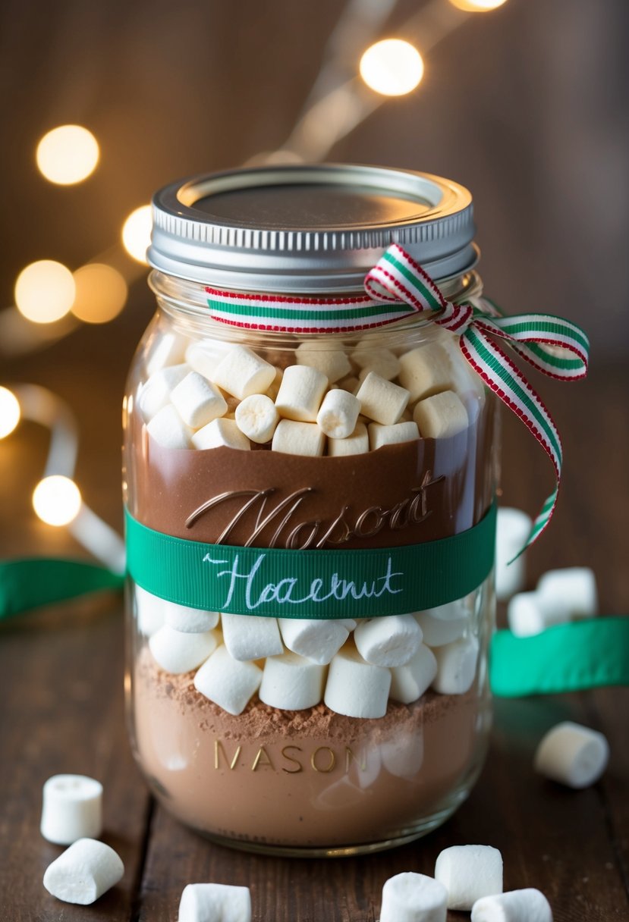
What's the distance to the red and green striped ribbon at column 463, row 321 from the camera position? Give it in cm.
37.8 cm
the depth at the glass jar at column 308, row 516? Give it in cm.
37.2 cm
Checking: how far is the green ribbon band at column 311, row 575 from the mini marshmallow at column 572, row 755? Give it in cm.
9.3 cm
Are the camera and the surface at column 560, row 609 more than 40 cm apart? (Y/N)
Y
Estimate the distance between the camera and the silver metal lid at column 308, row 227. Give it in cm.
37.1 cm
